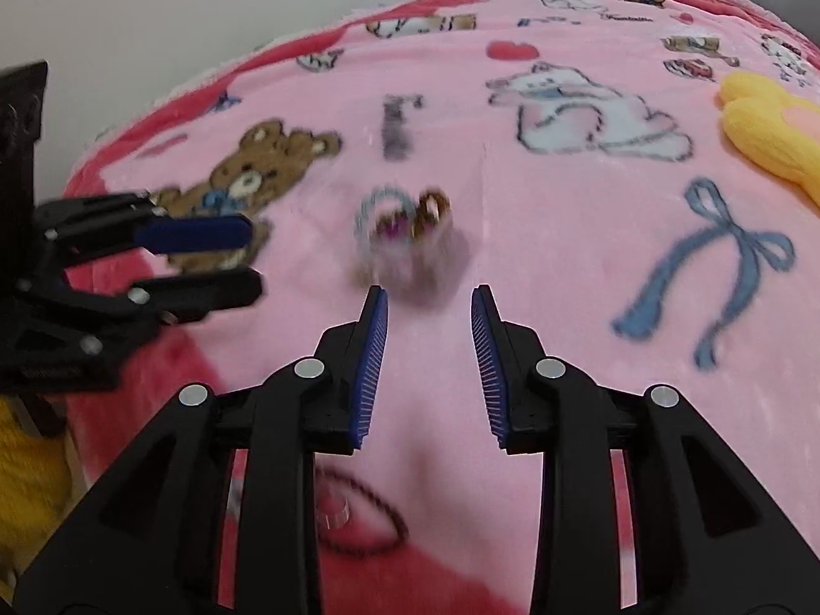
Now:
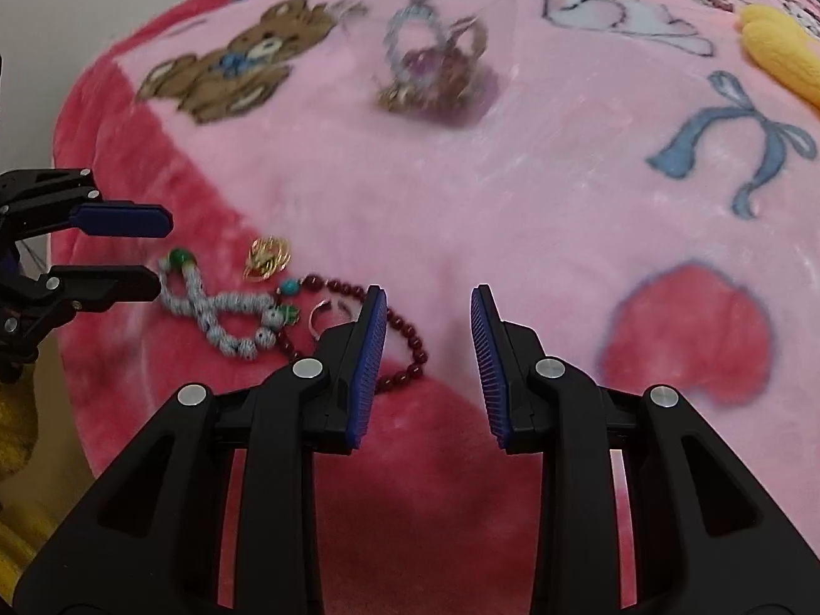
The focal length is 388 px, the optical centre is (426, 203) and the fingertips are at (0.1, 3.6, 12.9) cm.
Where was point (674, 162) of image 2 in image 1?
[640, 322]
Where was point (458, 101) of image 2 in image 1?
[430, 282]
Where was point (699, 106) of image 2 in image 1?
[672, 241]
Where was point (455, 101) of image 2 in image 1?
[427, 282]
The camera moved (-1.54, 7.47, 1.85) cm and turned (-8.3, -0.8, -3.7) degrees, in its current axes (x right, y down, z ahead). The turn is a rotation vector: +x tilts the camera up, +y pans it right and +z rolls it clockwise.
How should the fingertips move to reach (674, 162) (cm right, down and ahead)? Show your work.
Match in image 1: (640, 322)
Lens distortion: too large to triangulate
Depth by eye ~ 19.0 cm
Right of the camera ~ 14.4 cm
Down from the camera ~ -2.3 cm
Offset = (right, down, depth) - fingertips = (14.4, -2.3, 19.0) - (0.1, 3.6, 12.9) = (14.3, -5.9, 6.1) cm
Between the fingers? no
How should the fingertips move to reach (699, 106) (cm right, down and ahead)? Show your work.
Match in image 1: (672, 241)
Lens distortion: too large to triangulate
Depth by eye ~ 22.7 cm
Right of the camera ~ 20.2 cm
Down from the camera ~ -7.1 cm
Offset = (right, down, depth) - fingertips = (20.2, -7.1, 22.7) - (0.1, 3.6, 12.9) = (20.1, -10.7, 9.8) cm
Between the fingers? no
